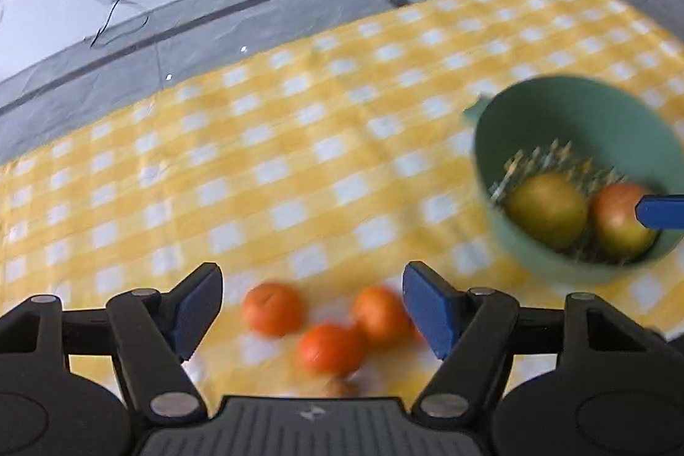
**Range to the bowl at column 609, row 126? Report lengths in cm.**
36.8 centimeters

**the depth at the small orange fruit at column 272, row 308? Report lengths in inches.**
13.0 inches

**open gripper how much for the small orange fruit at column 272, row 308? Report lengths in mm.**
48 millimeters

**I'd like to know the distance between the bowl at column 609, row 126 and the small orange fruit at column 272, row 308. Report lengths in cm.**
34.3 centimeters

